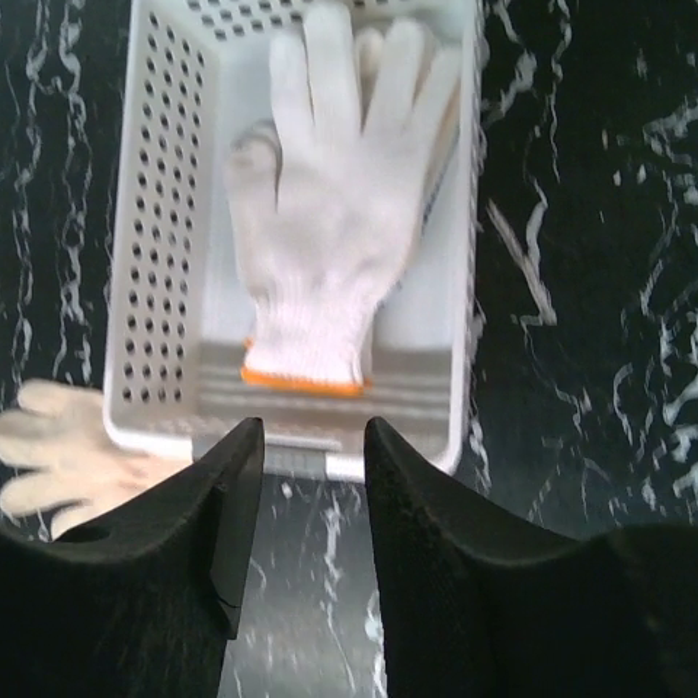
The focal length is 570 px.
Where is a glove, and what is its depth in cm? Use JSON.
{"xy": [325, 250], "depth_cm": 34.4}
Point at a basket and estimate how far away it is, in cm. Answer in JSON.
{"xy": [175, 391], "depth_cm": 38.7}
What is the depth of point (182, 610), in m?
0.066
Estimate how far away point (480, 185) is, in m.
0.343
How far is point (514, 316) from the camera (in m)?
0.331
